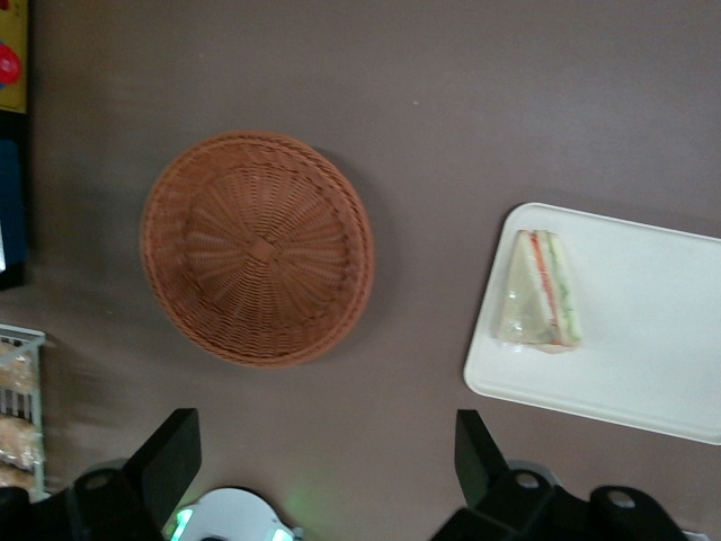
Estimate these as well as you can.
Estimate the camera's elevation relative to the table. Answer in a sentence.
The lens's height over the table is 556 mm.

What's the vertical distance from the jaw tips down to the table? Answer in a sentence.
The fingertips are 414 mm off the table.

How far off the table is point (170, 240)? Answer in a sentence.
Relative to the table, the height of point (170, 240) is 28 mm.

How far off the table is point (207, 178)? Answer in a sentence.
Point (207, 178) is 18 mm above the table.

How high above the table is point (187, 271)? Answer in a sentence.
Measured up from the table, point (187, 271) is at 15 mm.

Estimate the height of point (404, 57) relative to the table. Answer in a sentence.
Measured up from the table, point (404, 57) is at 0 mm.

